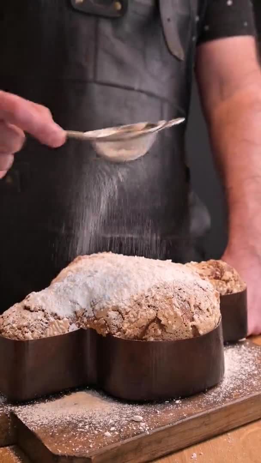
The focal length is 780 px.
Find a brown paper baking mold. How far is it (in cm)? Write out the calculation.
Location: (234, 316)
Edge pixels: (233, 341), (235, 293)
Apparent size = sqrt((235 - 233)**2 + (341 - 293)**2) = 48 px
True size ~ 5.8 cm
Depth = focal length * true size / apparent size = 780 * 5.8 / 48 = 94.2 cm
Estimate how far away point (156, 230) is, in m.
1.171
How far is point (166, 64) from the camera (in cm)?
117.9
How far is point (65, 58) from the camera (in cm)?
110.8
